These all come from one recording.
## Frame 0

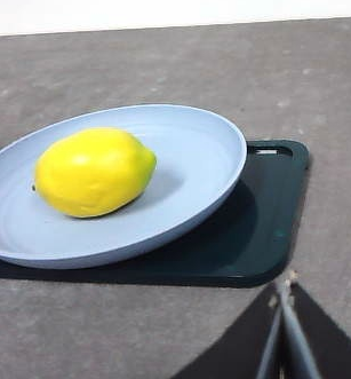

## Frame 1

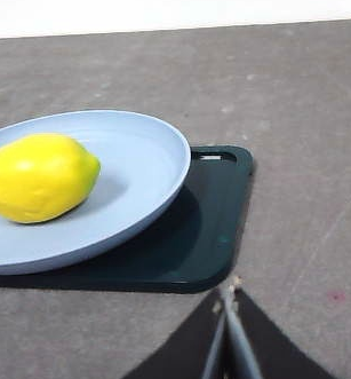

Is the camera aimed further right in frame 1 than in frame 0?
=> Yes.
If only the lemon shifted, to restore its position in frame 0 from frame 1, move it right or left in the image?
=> Right.
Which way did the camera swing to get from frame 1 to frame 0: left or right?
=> Left.
